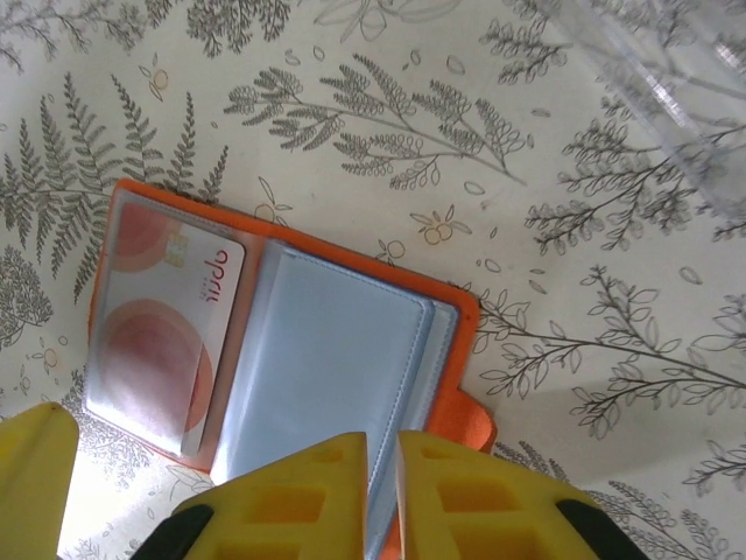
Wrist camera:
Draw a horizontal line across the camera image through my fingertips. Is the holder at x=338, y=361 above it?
yes
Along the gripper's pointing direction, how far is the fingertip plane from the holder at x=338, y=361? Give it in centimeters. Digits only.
5.3
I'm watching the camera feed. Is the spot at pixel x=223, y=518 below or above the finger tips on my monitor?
below
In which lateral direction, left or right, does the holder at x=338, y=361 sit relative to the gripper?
left
